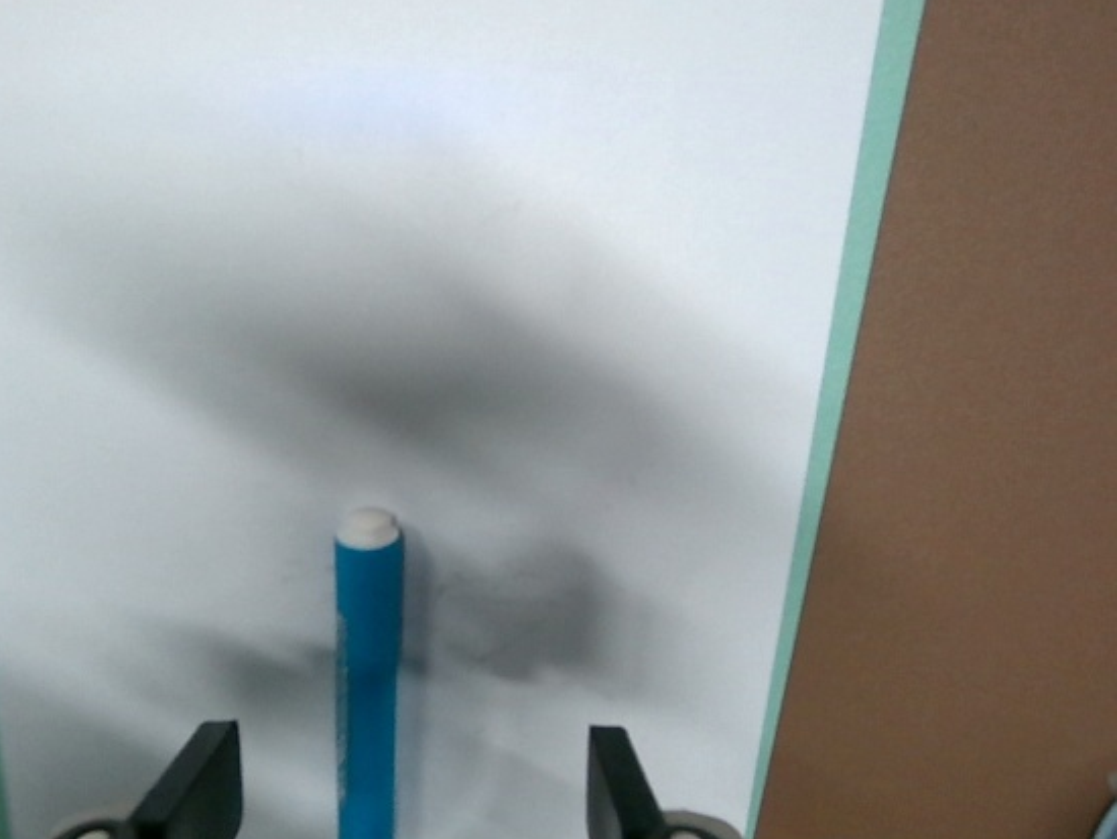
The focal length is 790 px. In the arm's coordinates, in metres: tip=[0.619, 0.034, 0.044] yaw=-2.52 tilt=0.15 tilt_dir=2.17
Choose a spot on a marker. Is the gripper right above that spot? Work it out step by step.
Marker: pixel (368, 695)
Where the gripper would land: (429, 655)
Offset right in the image ≈ -0.015 m
Offset up in the image ≈ -0.005 m
Image right, in the arm's axes = (cos(yaw), sin(yaw)) = (cos(-2.52), sin(-2.52)) = (-0.813, -0.582)
Image up, in the arm's axes = (-sin(yaw), cos(yaw)) = (0.582, -0.813)
Move = offset right × image right + offset up × image up = -0.015 × (-0.813, -0.582) + (-0.005) × (0.582, -0.813) = (0.009, 0.013) m
Target = tip + move = (0.619, 0.034) + (0.009, 0.013) = (0.628, 0.047) m
Distance to move = √(0.009² + 0.013²) = 0.016 m
Lined up (within 0.02 m)? 0.016 < 0.02, so yes
